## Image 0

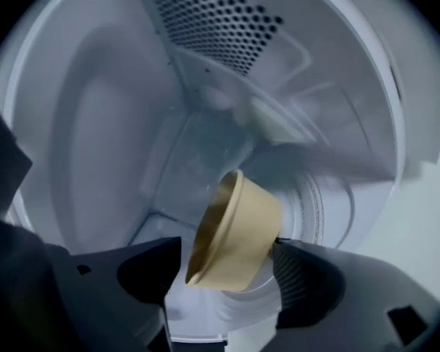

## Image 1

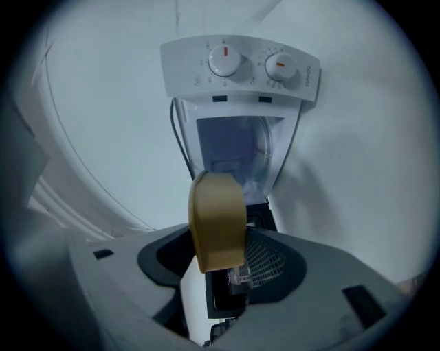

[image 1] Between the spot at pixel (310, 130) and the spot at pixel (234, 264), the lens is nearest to the spot at pixel (234, 264).
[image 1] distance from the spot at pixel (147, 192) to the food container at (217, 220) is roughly 106 cm
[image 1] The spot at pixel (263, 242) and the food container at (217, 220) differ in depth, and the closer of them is the spot at pixel (263, 242).
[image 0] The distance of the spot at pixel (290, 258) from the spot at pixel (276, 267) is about 3 cm.
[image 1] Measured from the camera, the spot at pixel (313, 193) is 20 cm away.
